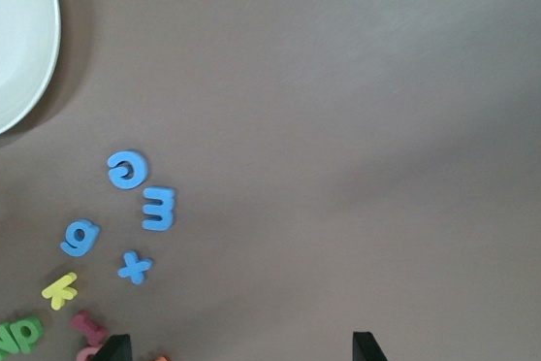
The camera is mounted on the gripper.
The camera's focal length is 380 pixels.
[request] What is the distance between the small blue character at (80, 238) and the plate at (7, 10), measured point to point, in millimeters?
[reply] 190 millimeters.
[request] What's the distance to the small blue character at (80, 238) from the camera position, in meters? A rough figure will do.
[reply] 0.33 meters.
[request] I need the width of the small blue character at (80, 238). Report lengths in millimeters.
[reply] 26 millimeters.
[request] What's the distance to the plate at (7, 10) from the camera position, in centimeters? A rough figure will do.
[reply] 29 centimeters.
